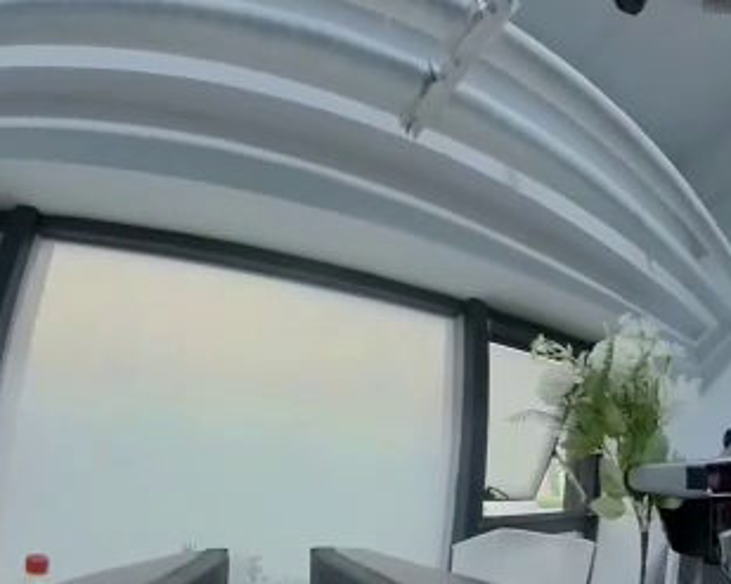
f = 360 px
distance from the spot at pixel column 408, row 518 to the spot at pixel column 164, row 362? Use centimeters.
about 97.1 cm
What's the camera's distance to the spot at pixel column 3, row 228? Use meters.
about 0.758 m
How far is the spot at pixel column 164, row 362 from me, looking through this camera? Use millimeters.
about 926 mm
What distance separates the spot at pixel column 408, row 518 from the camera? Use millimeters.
about 1089 mm
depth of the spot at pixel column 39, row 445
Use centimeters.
about 66.3 cm
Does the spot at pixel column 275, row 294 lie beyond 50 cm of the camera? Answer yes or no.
yes
